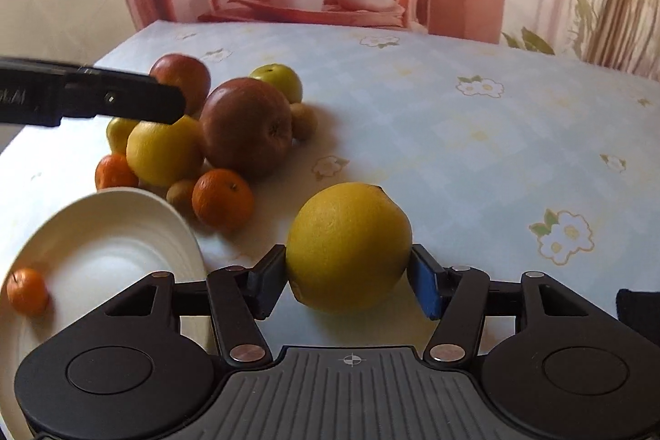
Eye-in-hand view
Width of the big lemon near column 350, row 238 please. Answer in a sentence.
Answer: The estimated width of the big lemon near column 350, row 238 is 4.7 centimeters.
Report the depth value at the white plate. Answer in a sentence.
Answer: The white plate lies at roughly 19.1 centimeters from the camera.
